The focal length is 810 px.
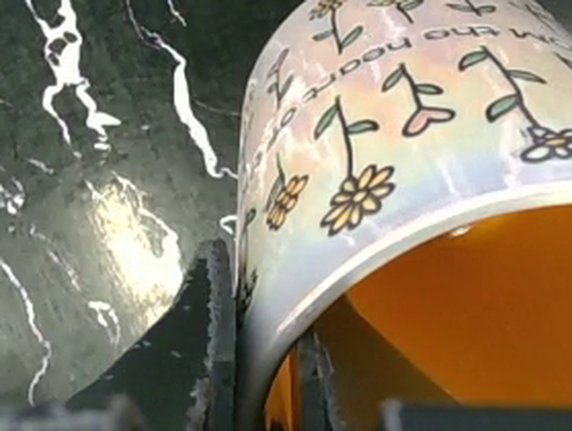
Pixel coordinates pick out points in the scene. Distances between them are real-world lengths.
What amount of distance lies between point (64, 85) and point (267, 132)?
0.686ft

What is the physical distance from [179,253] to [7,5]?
0.412 ft

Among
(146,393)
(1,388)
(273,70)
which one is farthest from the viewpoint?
(1,388)

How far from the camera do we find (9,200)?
34.7 centimetres

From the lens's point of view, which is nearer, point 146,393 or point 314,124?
point 146,393

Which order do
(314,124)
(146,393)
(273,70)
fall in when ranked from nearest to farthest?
(146,393), (314,124), (273,70)

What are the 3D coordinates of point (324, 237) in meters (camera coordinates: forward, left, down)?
(0.105, -0.005, 0.003)

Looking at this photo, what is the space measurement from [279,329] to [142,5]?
245 mm

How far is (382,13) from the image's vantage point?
0.150 m

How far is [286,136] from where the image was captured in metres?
0.134

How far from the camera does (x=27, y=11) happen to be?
1.058 ft

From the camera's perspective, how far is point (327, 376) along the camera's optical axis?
88mm

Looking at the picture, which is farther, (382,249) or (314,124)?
(314,124)

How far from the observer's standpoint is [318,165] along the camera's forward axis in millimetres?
119

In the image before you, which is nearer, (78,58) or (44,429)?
(44,429)

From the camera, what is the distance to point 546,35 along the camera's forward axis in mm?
138

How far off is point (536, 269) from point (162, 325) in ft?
0.343

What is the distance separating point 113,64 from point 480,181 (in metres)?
0.255

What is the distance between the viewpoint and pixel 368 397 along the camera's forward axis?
0.081m

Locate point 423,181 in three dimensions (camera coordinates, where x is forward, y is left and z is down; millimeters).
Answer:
(101, -17, -4)

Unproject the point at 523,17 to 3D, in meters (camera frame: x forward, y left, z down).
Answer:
(0.146, -0.044, -0.036)

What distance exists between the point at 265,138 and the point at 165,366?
0.209 ft

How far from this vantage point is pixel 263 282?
0.365 feet
